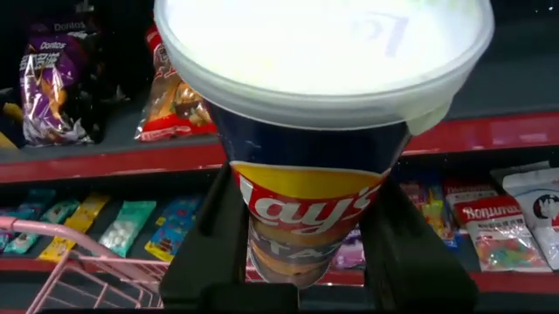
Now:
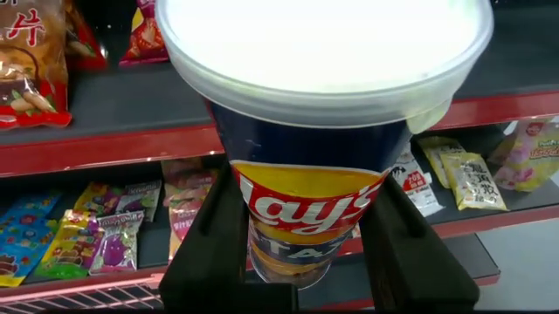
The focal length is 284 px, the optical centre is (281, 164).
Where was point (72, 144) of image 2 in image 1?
[220, 147]
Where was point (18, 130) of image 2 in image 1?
[187, 137]
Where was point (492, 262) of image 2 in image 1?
out of view
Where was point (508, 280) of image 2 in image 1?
out of view
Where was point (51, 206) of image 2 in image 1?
[193, 204]
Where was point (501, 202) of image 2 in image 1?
out of view
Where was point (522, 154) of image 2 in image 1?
out of view
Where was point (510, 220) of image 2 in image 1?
out of view
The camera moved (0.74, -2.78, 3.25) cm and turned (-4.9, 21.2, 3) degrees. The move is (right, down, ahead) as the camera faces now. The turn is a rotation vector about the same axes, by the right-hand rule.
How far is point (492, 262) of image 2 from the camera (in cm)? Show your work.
Same point in image 1: out of view, so can't triangulate
Depth ~ 108.2 cm
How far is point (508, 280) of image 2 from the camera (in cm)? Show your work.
Same point in image 1: out of view, so can't triangulate
Depth ~ 112.5 cm
